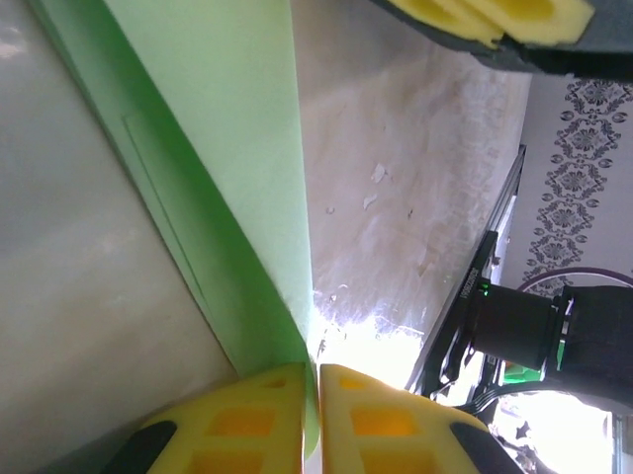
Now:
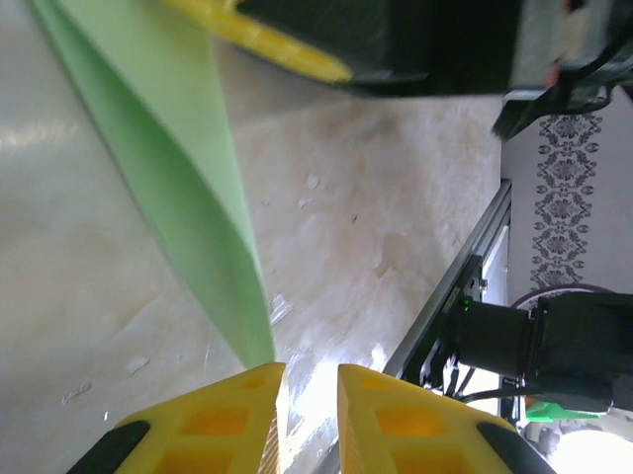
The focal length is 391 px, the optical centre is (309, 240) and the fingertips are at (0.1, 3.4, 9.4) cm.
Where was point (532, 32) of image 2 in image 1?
out of view
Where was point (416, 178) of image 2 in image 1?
[464, 154]
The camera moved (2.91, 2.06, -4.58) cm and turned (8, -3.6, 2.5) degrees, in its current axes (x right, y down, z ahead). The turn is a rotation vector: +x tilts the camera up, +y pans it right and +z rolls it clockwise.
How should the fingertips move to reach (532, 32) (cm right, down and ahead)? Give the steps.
Same point in image 1: out of view, so can't triangulate
Depth by eye ≈ 7.5 cm
Right of the camera = (x − centre x) × depth / focal length = (532 − 309) × 7.5 / 391 = 4.3 cm
Down from the camera = (y − centre y) × depth / focal length = (32 − 240) × 7.5 / 391 = -4.0 cm
From the fingertips = (right, down, depth) − fingertips = (4.3, -4.0, 7.5) − (0.1, 3.4, 9.4) = (4.2, -7.4, -1.9) cm
Is that point where the fingertips would close? no
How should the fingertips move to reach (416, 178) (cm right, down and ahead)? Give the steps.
Same point in image 1: (464, 154)
Lens distortion: small
Corrected for the turn = (464, 154) rotated by (-8, 3.6, -2.5) degrees = (487, 201)
Shift in x = 487 − 416 = 71 px
Pixels from centre = 487 − 309 = 178 px
Depth = (focal length × move right − pixels from centre × move ahead) / shift = (391 × 2.91 − 178 × (-4.58)) / 71 = (1137.81 − (-815.24)) / 71 = 1953.05 / 71 = 27.5 cm
Right of the camera = (x − centre x) × depth / focal length = (416 − 309) × 27.5 / 391 = 7.5 cm
Down from the camera = (y − centre y) × depth / focal length = (178 − 240) × 27.5 / 391 = -4.4 cm
From the fingertips = (right, down, depth) − fingertips = (7.5, -4.4, 27.5) − (0.1, 3.4, 9.4) = (7.4, -7.8, 18.1) cm
Is that point where the fingertips would close? no
